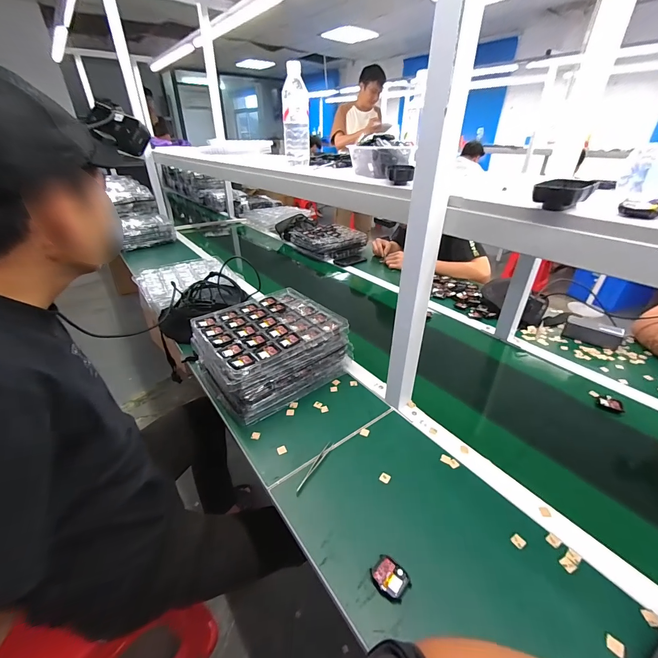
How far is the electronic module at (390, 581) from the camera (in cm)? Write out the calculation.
Edges: (372, 566), (406, 591)
Actual span across the line of sight ≈ 5.6 cm
Apparent span = √((406 − 372)² + (591 − 566)²) = 42 px
Focal length ≈ 320 px
Distance = focal length × actual span ÷ apparent span = 320 × 5.6 ÷ 42 = 42.7 cm
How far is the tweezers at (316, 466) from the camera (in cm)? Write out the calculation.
Edges: (331, 443), (296, 492)
Actual span across the line of sight ≈ 10.7 cm
Apparent span = √((331 − 296)² + (492 − 443)²) = 60 px
Distance = focal length × actual span ÷ apparent span = 320 × 10.7 ÷ 60 = 57.1 cm
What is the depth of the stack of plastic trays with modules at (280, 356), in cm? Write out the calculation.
Edges: (206, 379), (348, 324)
Actual span across the line of sight ≈ 36.9 cm
Apparent span = √((348 − 206)² + (379 − 324)²) = 152 px
Distance = focal length × actual span ÷ apparent span = 320 × 36.9 ÷ 152 = 77.7 cm
